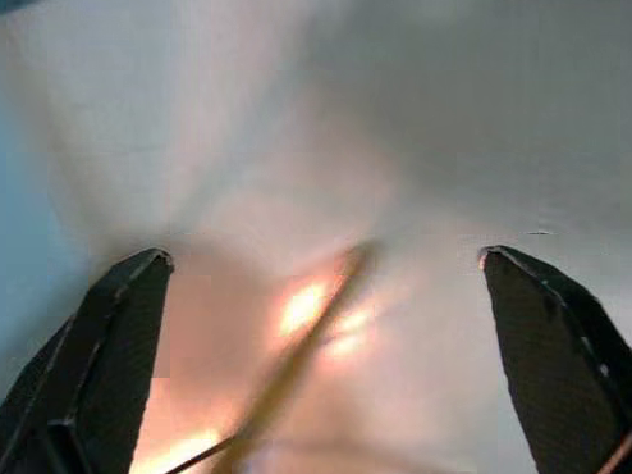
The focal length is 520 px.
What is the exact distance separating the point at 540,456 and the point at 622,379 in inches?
0.96

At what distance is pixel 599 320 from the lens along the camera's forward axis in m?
0.082

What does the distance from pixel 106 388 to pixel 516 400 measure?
73 millimetres

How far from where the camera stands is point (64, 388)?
0.229 feet

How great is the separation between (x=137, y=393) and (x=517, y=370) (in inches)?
2.73

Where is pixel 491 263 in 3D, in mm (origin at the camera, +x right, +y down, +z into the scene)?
(39, 6, 116)

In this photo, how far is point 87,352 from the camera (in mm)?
74

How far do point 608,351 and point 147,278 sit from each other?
7.6cm

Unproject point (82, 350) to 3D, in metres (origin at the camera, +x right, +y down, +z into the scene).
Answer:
(-0.034, 0.016, 0.074)

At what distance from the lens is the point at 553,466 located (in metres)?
0.087

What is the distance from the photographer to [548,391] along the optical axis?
0.291ft

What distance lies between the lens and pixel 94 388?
0.072 meters

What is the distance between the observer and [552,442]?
0.288 feet

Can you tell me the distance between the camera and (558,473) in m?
0.086

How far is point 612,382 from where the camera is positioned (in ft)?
0.246

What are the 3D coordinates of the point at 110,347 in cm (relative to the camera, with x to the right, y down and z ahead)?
(-3.0, 1.6, 7.7)

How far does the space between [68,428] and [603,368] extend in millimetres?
74
